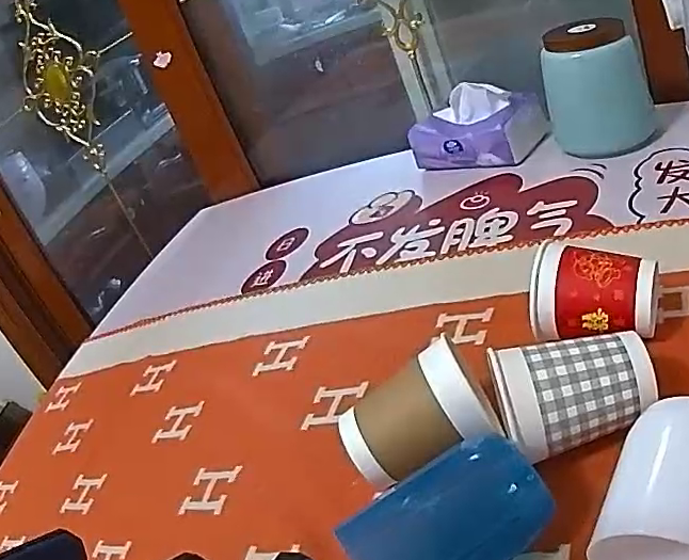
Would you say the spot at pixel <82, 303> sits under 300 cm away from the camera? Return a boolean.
true

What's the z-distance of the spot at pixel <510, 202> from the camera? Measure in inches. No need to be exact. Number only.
26

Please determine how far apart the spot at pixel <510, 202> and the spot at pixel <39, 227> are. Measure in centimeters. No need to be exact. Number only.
117

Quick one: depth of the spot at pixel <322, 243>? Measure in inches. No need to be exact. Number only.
30

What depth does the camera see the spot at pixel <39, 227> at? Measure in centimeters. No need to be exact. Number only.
142

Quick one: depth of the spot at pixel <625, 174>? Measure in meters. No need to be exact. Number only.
0.62

